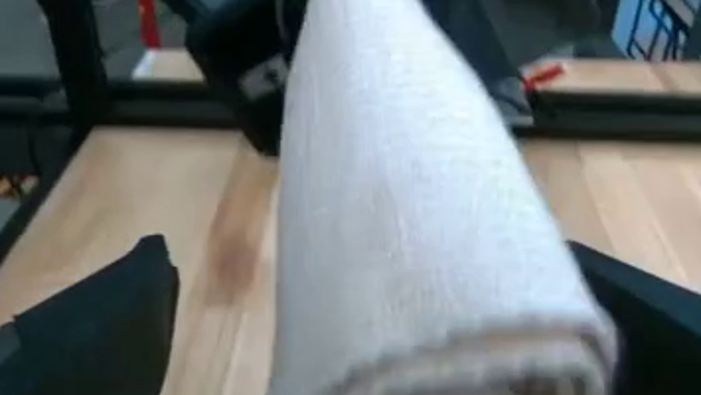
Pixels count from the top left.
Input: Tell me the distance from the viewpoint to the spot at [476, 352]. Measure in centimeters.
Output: 6.8 cm
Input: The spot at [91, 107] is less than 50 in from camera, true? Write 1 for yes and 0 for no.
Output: 1
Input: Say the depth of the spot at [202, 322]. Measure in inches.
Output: 17.8 in
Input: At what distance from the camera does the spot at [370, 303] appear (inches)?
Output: 2.9 in
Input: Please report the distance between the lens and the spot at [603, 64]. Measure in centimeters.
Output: 77.5 cm
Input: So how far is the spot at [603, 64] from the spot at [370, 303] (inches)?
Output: 30.9 in
